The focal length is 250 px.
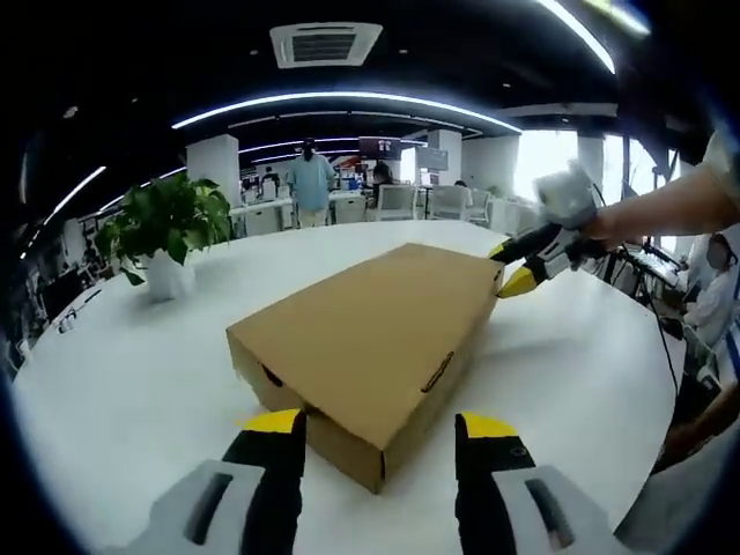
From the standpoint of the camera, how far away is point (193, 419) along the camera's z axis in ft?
0.574

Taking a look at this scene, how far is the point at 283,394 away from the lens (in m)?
0.126

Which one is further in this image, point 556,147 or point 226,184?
point 226,184

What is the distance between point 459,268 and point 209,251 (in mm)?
922

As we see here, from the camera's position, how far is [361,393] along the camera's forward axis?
11.1 cm

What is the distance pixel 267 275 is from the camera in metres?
0.513

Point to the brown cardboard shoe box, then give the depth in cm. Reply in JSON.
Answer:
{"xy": [372, 335], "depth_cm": 15.1}

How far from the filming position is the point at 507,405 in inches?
8.12

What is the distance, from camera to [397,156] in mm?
2937

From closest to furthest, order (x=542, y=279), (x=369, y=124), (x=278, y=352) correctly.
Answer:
(x=278, y=352)
(x=542, y=279)
(x=369, y=124)

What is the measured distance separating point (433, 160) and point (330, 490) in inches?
153.14

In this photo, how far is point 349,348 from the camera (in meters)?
0.140

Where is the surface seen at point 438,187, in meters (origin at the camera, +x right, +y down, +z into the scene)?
(0.782, -1.549, 3.009)

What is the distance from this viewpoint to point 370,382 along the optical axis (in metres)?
0.118

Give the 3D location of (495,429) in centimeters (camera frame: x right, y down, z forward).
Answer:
(5.1, 5.7, 8.9)

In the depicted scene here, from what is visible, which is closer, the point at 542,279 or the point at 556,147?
the point at 542,279

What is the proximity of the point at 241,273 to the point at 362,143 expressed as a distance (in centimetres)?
295.5

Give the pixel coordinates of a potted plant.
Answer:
[164, 231]

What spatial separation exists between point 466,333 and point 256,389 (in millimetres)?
172

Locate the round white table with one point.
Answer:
(127, 393)
